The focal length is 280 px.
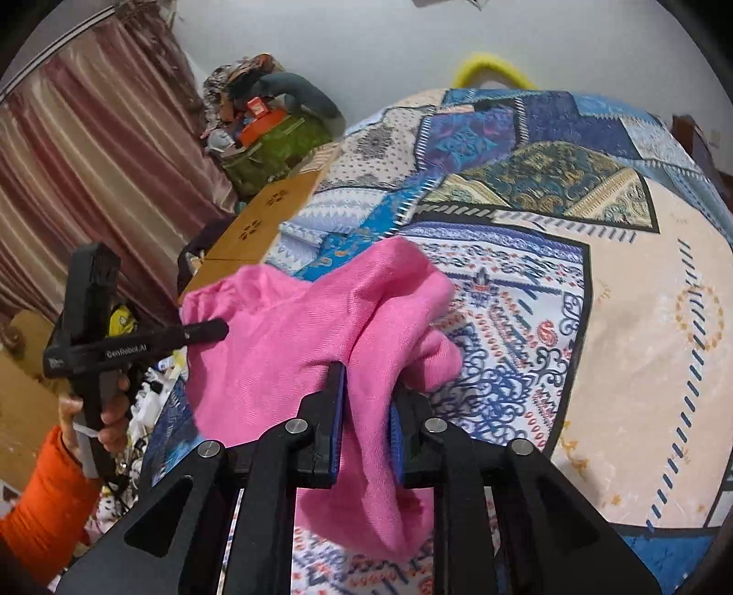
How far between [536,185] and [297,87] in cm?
150.5

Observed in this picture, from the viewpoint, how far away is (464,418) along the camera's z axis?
0.14 metres

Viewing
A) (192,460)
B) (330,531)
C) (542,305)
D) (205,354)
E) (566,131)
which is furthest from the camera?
(566,131)

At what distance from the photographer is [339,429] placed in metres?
0.08

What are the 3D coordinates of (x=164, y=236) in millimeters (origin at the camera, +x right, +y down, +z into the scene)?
(-1122, -390, 1331)

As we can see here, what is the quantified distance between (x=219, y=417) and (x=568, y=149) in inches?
16.72

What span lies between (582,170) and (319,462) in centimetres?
31.6

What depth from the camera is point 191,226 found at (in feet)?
4.75

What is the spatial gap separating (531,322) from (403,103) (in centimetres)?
64.0

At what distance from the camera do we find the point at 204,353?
22.9 centimetres

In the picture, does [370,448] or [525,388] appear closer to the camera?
[370,448]

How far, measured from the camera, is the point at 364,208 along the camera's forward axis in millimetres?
496

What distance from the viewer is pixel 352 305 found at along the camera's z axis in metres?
0.13

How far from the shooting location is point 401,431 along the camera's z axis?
0.252 ft

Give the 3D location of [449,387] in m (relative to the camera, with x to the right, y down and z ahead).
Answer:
(0.054, 0.050, 0.158)

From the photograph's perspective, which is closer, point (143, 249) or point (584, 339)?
point (584, 339)

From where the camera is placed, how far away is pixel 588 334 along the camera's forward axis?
0.13 meters

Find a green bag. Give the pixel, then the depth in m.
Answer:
(275,147), 1.274 m

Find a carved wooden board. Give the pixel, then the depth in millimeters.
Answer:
[257, 229], 697 millimeters
